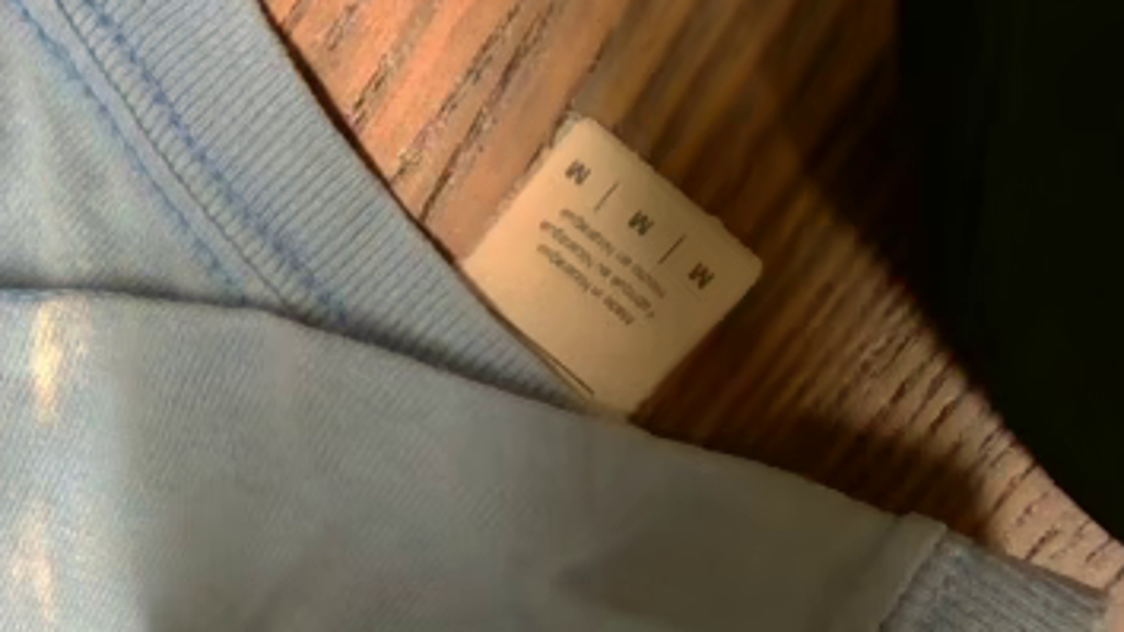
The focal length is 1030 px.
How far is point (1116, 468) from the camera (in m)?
0.107
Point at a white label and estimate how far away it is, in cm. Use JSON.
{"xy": [608, 265], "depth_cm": 11.4}
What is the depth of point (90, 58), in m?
0.116
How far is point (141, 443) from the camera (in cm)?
12.9
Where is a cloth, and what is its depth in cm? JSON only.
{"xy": [7, 446], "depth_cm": 13.3}
